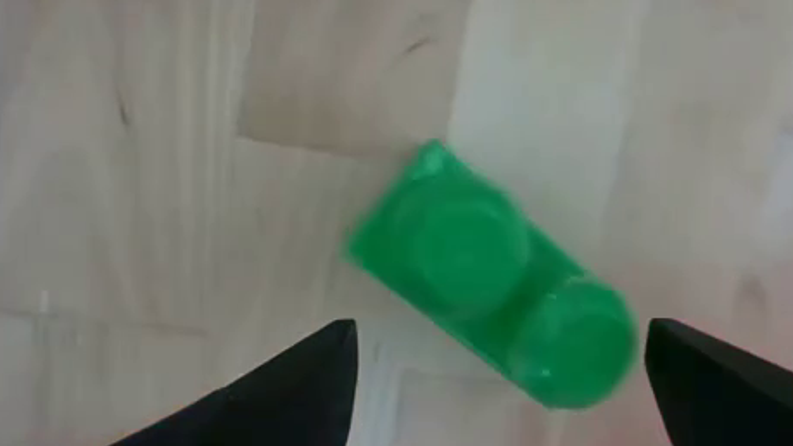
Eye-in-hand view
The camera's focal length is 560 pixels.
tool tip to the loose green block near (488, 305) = 8 millimeters.
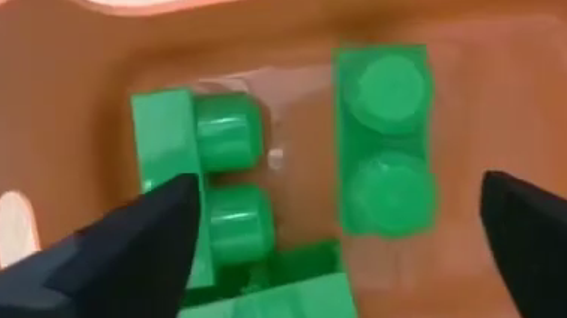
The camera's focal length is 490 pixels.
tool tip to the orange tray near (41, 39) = 85 millimeters.
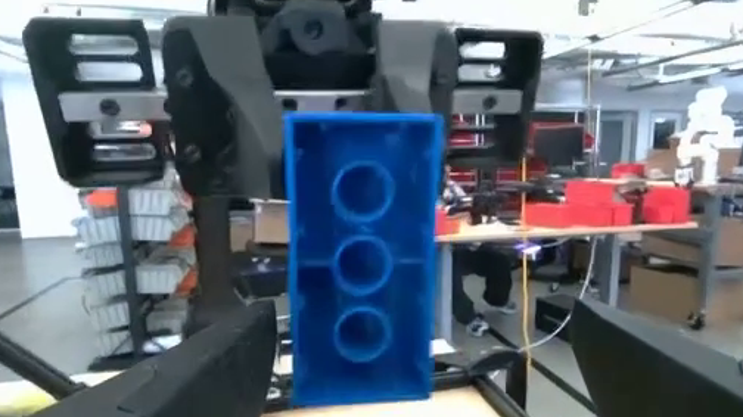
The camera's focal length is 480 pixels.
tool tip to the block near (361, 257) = 20 millimeters.
